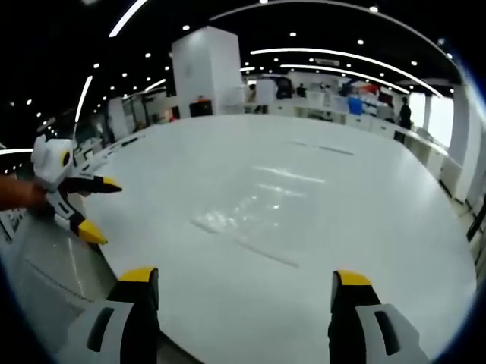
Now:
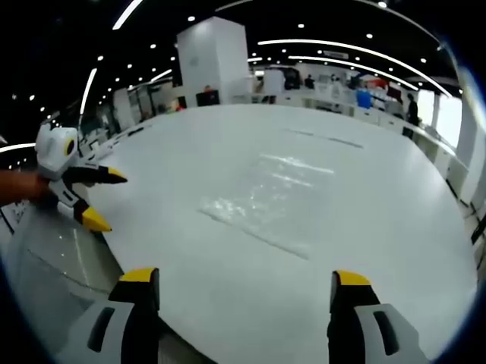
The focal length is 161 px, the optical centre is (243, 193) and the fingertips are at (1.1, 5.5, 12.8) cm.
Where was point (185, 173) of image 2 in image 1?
[178, 184]
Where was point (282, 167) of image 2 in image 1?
[274, 177]
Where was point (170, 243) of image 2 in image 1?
[165, 253]
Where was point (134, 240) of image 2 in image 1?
[129, 251]
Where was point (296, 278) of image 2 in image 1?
[288, 286]
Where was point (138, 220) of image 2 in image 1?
[133, 231]
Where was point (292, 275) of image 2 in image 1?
[284, 283]
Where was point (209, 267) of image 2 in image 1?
[203, 276]
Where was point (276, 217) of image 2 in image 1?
[267, 227]
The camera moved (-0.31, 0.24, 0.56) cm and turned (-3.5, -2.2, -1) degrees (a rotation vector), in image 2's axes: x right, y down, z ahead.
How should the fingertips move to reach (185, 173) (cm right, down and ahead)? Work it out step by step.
Same point in image 1: (178, 184)
Lens distortion: small
Corrected for the turn = (178, 184) rotated by (3.5, 2.2, 1) degrees = (185, 173)
Parallax in x = 185 − 185 = 0 px, too small to triangulate
Depth by eye ≈ 33.1 cm
Right of the camera ≈ -12.4 cm
Down from the camera ≈ -4.3 cm
From the fingertips = (right, down, depth) − fingertips = (-12.4, -4.3, 33.1) − (1.1, 5.5, 12.8) = (-13.5, -9.8, 20.3) cm
Would closing now pinch that exact spot? no
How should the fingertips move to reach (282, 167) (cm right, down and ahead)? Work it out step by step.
Same point in image 1: (274, 177)
Lens distortion: small
Corrected for the turn = (274, 177) rotated by (3.5, 2.2, 1) degrees = (281, 167)
Parallax in x = 281 − 282 = -1 px, too small to triangulate
Depth by eye ≈ 31.9 cm
Right of the camera ≈ 8.1 cm
Down from the camera ≈ -5.3 cm
From the fingertips = (right, down, depth) − fingertips = (8.1, -5.3, 31.9) − (1.1, 5.5, 12.8) = (7.0, -10.8, 19.1) cm
Would closing now pinch that exact spot? no
